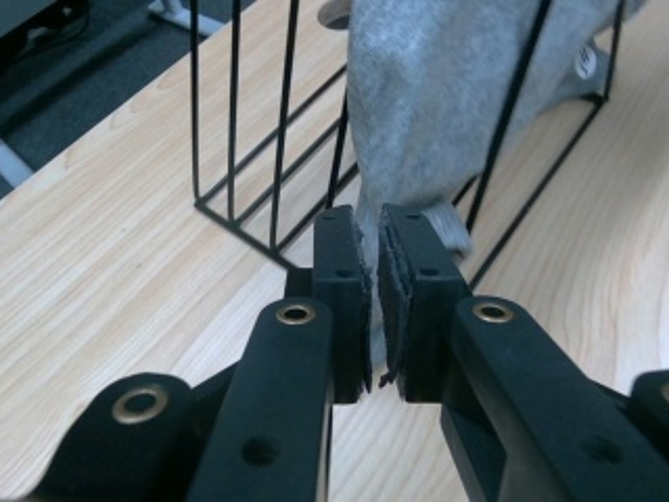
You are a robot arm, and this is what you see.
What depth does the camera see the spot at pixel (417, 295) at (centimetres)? 8.2
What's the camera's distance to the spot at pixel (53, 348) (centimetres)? 23.8
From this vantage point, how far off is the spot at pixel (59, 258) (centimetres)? 27.0
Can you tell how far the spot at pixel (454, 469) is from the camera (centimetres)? 17.9
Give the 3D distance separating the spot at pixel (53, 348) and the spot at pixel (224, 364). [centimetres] 9.8
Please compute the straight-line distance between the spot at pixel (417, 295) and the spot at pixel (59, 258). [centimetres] 26.0
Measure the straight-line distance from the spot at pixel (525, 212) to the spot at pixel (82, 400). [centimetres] 24.3
